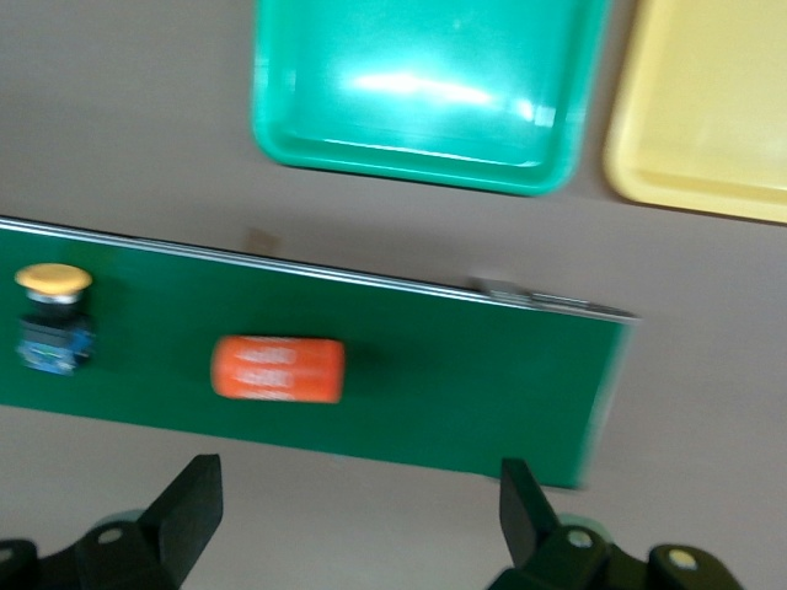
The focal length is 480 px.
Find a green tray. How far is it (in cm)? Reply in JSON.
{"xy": [462, 92], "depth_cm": 37.7}
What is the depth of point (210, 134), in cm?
39.0
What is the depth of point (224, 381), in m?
0.306
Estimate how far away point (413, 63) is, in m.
0.372
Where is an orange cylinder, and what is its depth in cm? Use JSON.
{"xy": [255, 368], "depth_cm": 30.6}
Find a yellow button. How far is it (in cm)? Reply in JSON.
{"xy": [51, 279], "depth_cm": 33.6}
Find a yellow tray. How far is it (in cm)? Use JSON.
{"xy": [697, 132], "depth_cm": 38.2}
